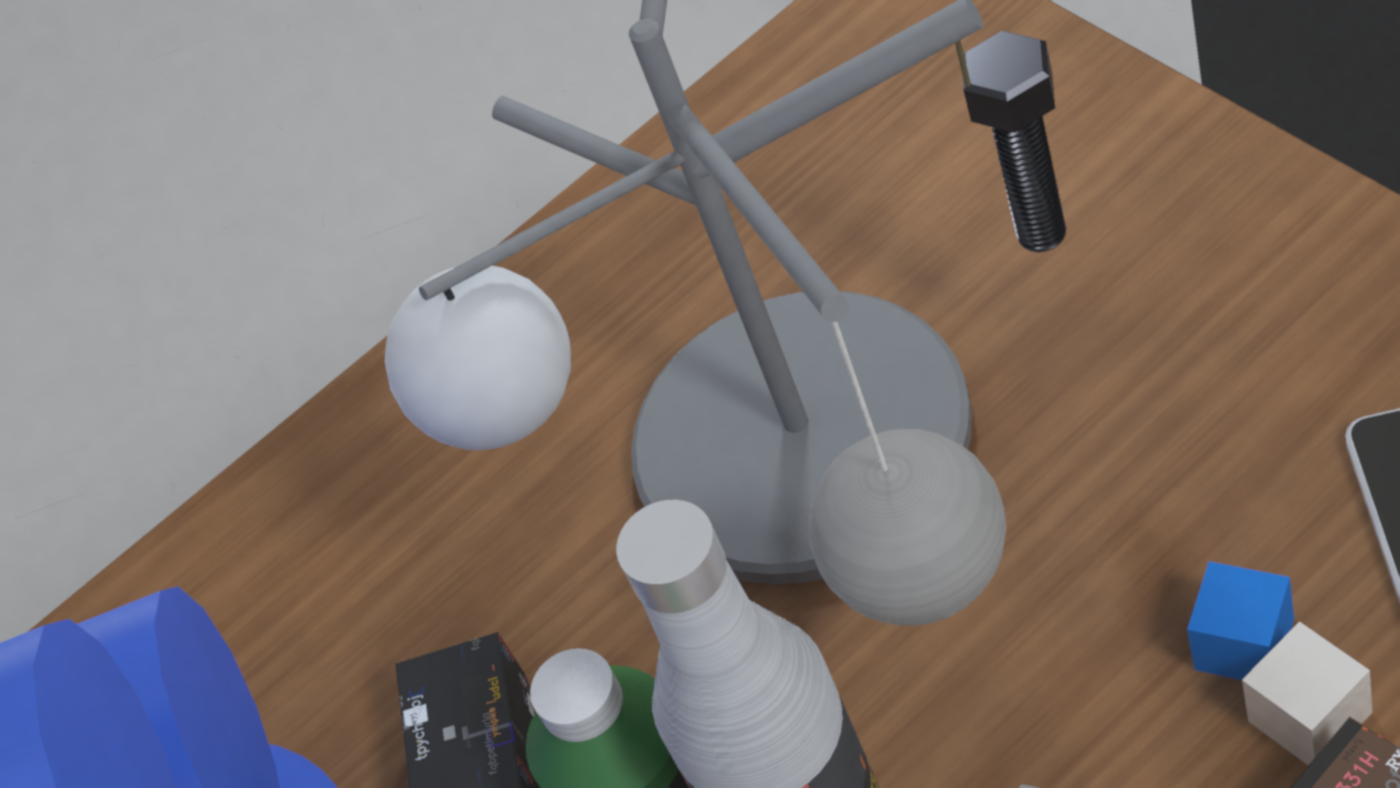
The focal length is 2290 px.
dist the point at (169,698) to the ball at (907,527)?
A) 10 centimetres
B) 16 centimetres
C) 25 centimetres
C
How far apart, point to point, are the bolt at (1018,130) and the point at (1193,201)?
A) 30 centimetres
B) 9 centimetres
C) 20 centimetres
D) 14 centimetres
C
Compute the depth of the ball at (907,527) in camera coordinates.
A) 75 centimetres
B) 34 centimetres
A
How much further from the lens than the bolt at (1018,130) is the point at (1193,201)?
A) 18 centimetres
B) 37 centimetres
A
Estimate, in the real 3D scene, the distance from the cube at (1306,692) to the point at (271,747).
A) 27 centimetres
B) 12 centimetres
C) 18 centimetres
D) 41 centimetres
D
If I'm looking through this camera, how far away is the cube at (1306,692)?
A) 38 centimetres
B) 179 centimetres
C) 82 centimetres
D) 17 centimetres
C
